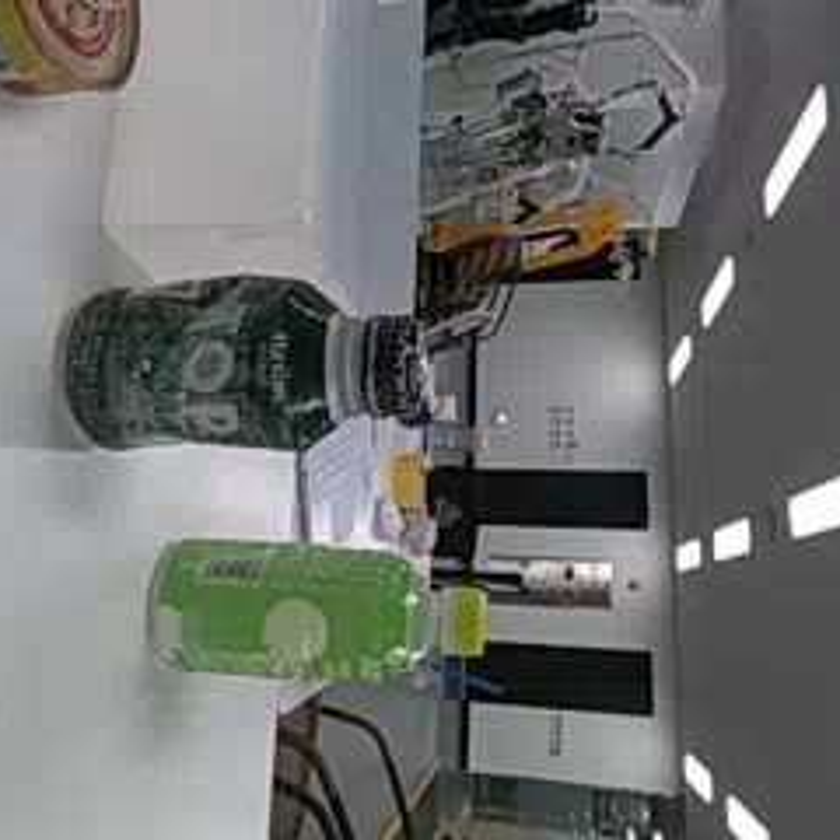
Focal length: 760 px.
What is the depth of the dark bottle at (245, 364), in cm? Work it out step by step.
True size ≈ 13.7 cm
Endpoints: (61, 364), (425, 364)
Apparent size = 425 - 61 = 364 px
Depth = focal length × true size / apparent size = 760 × 13.7 / 364 = 28.6 cm
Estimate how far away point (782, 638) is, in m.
5.308
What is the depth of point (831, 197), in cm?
461.2
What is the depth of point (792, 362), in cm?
520.1
